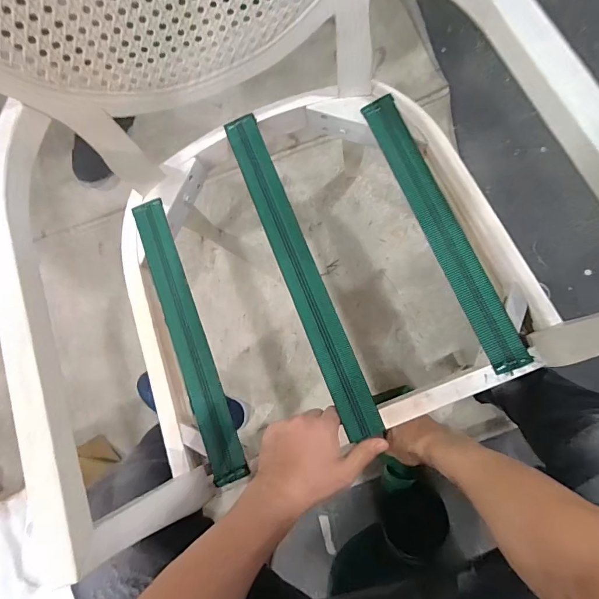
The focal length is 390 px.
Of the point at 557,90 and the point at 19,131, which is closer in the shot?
the point at 557,90

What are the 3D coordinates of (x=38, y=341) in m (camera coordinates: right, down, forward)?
(-0.236, 0.038, 0.349)

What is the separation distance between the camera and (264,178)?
54.3 centimetres

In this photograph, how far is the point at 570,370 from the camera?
0.86 metres

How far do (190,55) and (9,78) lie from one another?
7.04 inches

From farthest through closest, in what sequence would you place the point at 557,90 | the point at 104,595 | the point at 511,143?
1. the point at 511,143
2. the point at 104,595
3. the point at 557,90

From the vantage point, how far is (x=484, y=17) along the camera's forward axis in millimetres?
355

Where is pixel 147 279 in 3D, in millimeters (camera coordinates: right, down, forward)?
(-217, -29, 551)

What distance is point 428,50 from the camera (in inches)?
37.88

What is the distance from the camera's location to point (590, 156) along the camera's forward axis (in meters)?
0.31

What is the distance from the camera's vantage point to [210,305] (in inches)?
37.82

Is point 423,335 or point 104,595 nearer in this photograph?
point 104,595

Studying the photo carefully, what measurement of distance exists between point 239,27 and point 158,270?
31.3 centimetres

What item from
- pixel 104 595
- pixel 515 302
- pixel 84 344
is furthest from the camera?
pixel 84 344

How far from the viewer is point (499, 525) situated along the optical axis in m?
0.36

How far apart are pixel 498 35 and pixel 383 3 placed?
816 mm

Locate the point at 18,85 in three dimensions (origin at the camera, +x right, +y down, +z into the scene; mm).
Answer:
(-274, -209, 377)

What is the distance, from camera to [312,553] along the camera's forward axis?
87.4 centimetres

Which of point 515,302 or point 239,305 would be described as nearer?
point 515,302

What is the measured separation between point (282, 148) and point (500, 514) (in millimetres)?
893

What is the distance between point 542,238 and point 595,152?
0.67 metres

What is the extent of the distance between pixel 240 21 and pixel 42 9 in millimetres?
185

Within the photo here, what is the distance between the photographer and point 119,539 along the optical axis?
35.3 cm
